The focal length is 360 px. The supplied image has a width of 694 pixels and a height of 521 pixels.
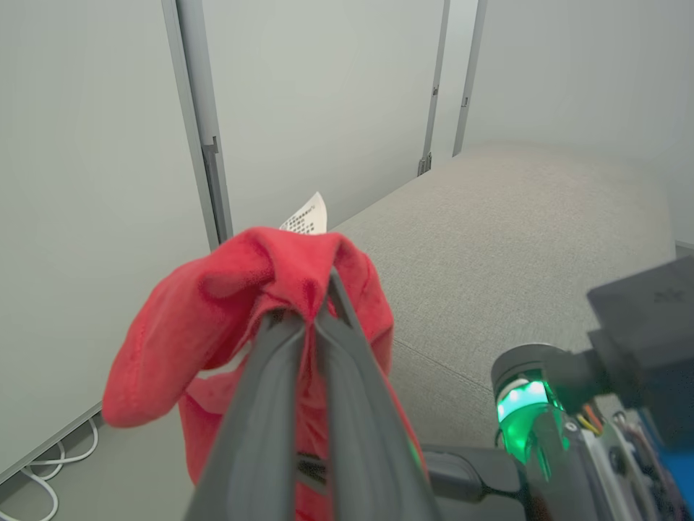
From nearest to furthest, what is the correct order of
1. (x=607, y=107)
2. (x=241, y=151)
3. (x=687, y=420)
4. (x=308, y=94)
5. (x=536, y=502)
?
1. (x=687, y=420)
2. (x=536, y=502)
3. (x=241, y=151)
4. (x=308, y=94)
5. (x=607, y=107)

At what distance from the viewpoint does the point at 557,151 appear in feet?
3.660

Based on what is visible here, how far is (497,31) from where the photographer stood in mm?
1212

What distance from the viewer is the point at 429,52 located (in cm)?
126.9

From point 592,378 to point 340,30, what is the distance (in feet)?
3.283

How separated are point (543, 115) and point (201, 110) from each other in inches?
44.70

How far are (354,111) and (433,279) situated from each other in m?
0.709

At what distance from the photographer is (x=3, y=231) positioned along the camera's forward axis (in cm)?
43.8

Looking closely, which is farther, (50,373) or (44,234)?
(50,373)

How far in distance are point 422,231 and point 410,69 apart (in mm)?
842

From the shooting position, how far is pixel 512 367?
17.4 centimetres

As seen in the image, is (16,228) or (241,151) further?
(241,151)

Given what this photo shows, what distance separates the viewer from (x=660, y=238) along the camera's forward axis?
651mm

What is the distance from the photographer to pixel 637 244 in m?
0.619

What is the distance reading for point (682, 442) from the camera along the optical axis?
3.14 inches

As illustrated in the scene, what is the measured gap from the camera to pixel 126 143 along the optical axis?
547 millimetres

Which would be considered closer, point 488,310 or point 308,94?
point 488,310

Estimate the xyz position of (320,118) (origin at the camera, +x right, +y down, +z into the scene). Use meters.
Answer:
(-0.070, -0.383, 0.931)

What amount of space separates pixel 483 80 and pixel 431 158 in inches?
15.20

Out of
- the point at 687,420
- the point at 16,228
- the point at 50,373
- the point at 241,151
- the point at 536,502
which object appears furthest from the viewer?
the point at 241,151

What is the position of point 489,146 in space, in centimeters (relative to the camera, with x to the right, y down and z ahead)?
(47.9, -38.4, 120.8)

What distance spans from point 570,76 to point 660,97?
247mm

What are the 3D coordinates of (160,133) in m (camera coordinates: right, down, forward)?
(-0.331, -0.227, 0.592)
